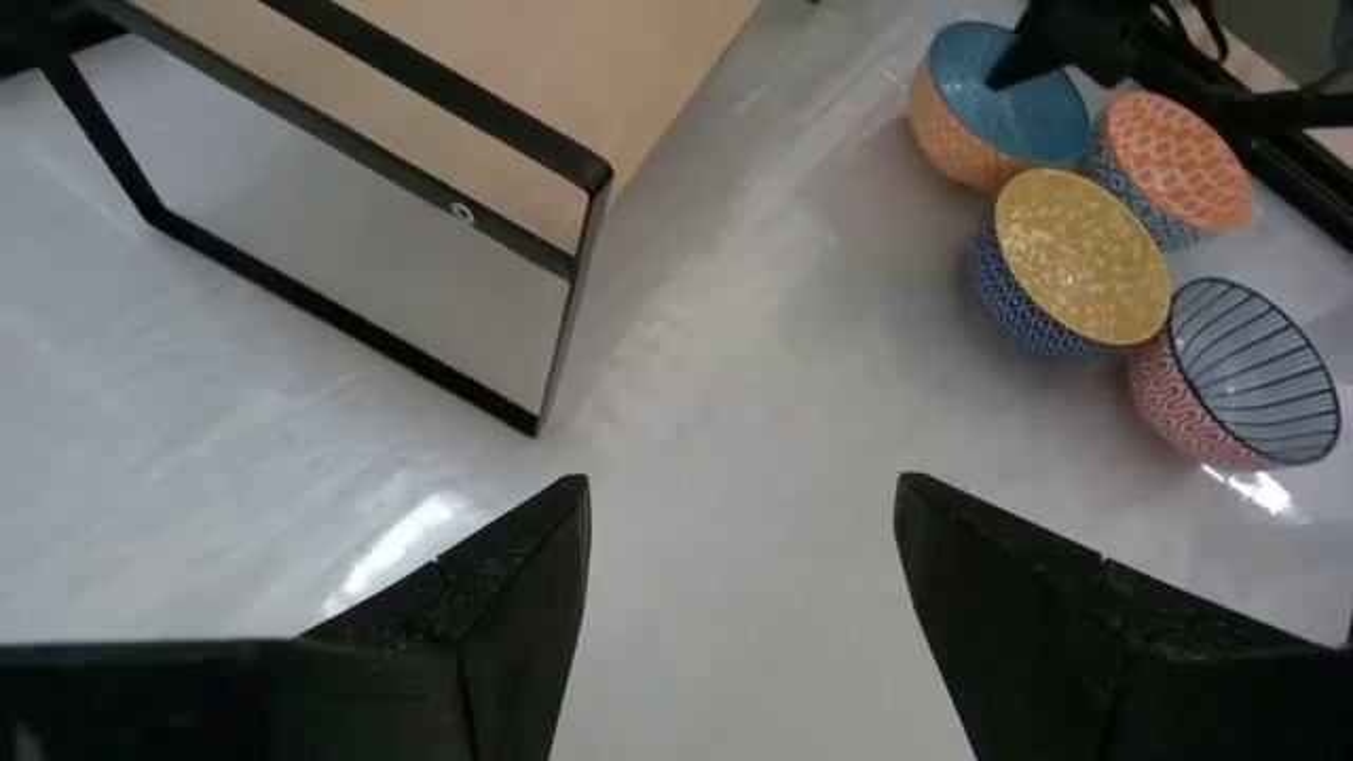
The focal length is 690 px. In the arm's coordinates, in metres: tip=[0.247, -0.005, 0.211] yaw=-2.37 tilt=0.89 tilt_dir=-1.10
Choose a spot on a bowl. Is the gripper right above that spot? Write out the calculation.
Bowl: pixel (1068, 273)
Where the gripper would land: (539, 657)
Offset right in the picture ≈ 0.295 m
Offset up in the picture ≈ 0.225 m
Picture right, in the arm's axes = (cos(yaw), sin(yaw)) = (cos(-2.37), sin(-2.37)) = (-0.717, -0.697)
Picture up, in the arm's axes = (-sin(yaw), cos(yaw)) = (0.697, -0.717)
Move = offset right * picture right + offset up * picture up = 0.295 * (-0.717, -0.697) + 0.225 * (0.697, -0.717) = (-0.055, -0.367) m
New position = tip + move = (0.247, -0.005) + (-0.055, -0.367) = (0.192, -0.372) m
Distance to move = sqrt((-0.055)^2 + (-0.367)^2) = 0.371 m
Lined up (within 0.02 m)? 0.371 >= 0.02, so no
